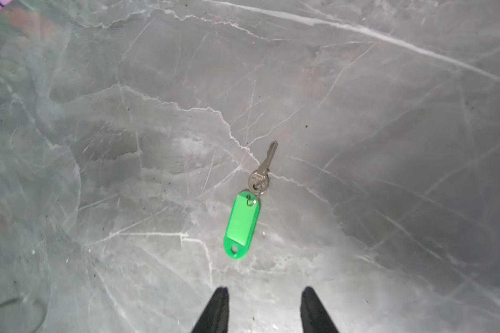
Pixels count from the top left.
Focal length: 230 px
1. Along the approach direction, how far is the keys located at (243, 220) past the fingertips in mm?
79 mm
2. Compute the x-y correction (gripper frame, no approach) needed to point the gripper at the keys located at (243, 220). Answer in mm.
13 mm left, 28 mm down
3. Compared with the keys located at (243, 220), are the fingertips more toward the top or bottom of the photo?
bottom
